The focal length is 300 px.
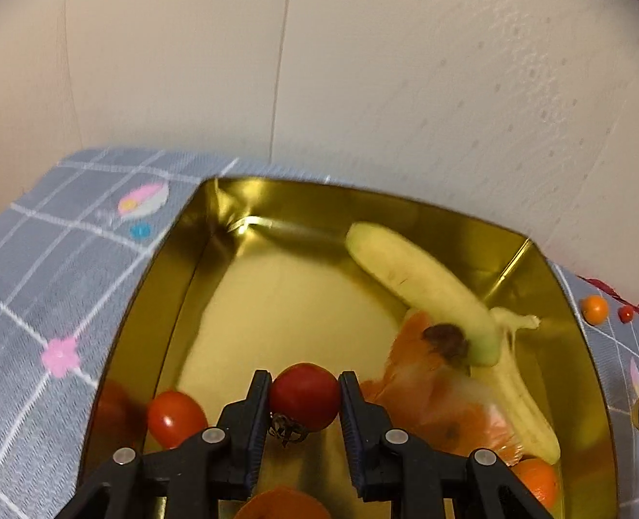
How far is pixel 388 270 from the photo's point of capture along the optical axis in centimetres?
18.5

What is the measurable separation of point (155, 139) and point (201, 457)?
1.444ft

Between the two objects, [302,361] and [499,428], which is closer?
[499,428]

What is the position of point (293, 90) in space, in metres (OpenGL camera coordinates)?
(-0.026, 0.194, -0.299)

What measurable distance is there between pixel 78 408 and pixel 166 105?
0.376 m

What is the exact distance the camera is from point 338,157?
34.5 cm

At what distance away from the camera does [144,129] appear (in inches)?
14.07

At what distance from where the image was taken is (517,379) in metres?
0.139

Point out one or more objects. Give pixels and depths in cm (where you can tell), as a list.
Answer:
- grey checked cloth (15, 302)
- red tomato (304, 402): 9.8 cm
- banana (416, 283): 17.5 cm
- gold tray (542, 273): 19.7 cm

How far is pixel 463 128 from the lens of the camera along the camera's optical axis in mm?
279

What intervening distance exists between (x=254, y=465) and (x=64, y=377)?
5.74 inches

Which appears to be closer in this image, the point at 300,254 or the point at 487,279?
the point at 300,254

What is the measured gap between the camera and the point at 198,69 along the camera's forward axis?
0.291 meters

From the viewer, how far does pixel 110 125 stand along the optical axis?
0.356 meters

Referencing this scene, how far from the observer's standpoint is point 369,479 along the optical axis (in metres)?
0.061

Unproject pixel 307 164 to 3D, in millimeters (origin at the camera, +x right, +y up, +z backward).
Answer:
(-13, 120, -361)

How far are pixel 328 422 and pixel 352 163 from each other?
0.998 feet

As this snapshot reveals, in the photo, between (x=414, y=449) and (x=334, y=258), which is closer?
(x=414, y=449)
